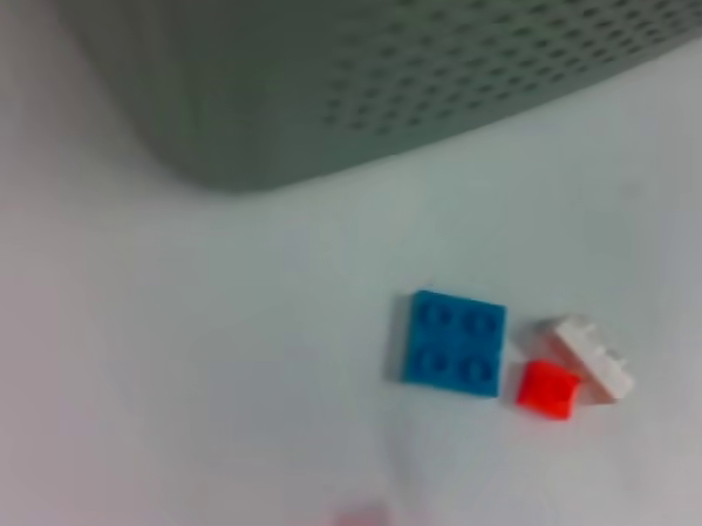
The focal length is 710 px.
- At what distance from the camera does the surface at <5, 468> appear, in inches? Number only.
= 8.4
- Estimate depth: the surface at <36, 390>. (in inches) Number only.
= 8.6
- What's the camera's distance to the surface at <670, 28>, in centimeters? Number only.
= 23.5
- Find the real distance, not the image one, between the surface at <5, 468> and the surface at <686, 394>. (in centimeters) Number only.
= 22.4
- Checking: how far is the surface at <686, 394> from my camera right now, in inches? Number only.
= 10.0
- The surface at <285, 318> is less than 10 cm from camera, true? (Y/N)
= N.
